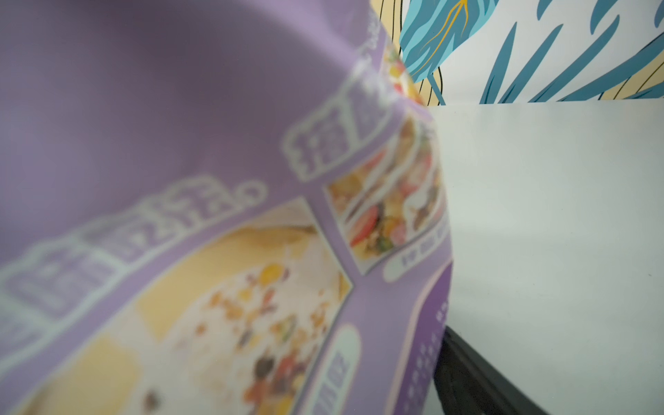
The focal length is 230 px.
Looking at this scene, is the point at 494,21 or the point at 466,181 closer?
the point at 466,181

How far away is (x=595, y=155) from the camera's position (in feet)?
0.854

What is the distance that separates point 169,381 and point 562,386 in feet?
0.671

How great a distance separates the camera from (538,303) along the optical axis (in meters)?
0.169

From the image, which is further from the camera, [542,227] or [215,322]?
[542,227]

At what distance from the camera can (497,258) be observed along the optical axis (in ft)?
0.648

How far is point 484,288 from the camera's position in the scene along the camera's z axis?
0.183 m

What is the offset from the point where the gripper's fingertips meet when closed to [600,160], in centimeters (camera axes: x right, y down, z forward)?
(29.9, -9.5, 15.8)

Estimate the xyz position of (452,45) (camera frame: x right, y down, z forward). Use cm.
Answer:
(20.0, -23.4, 36.9)

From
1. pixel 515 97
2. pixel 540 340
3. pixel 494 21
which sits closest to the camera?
pixel 540 340

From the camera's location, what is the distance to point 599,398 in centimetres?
13.2

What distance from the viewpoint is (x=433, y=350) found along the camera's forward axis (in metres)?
0.065

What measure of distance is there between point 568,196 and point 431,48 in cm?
28.3

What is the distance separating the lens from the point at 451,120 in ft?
1.197

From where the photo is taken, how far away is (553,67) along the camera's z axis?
1.149ft

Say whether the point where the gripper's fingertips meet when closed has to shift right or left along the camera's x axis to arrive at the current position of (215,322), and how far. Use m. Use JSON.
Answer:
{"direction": "left", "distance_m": 0.030}

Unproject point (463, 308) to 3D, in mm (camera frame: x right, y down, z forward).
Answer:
(103, 74, 176)

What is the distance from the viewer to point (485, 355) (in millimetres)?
154

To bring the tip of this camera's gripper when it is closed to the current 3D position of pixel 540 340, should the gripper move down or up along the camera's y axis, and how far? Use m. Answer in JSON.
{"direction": "down", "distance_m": 0.034}

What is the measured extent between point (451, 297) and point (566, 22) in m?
0.403

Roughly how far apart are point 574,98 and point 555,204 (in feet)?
0.884

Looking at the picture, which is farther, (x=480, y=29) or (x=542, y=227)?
(x=480, y=29)

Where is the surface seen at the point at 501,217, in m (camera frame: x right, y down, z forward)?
(0.170, 0.012, 0.225)

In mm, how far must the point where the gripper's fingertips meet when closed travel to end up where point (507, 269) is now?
174

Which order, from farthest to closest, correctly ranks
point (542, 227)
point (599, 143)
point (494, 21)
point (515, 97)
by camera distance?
point (515, 97) > point (494, 21) > point (599, 143) > point (542, 227)

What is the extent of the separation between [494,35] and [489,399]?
45.3cm
